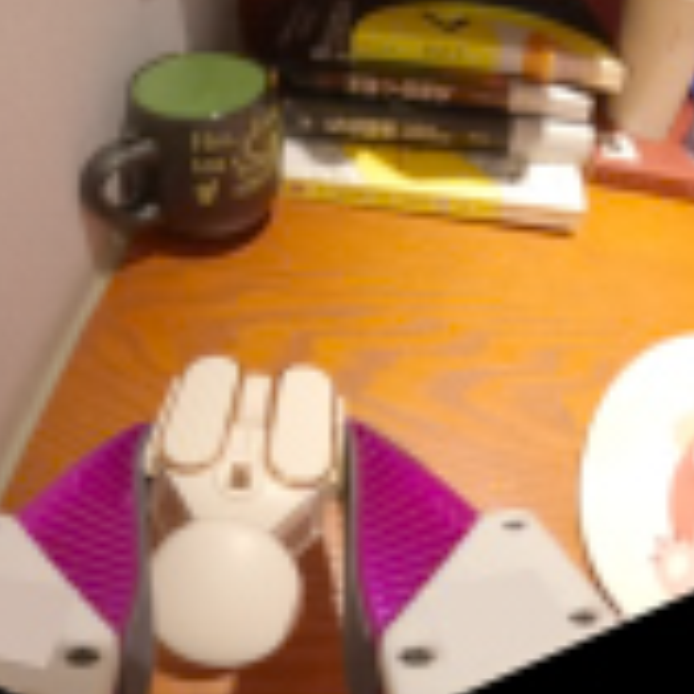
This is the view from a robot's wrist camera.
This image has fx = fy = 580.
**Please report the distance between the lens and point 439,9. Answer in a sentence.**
Point 439,9 sits about 0.387 m away.

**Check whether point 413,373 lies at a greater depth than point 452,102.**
no

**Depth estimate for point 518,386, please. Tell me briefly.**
0.304 m.

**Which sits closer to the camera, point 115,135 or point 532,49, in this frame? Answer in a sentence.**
Pretty sure it's point 115,135.

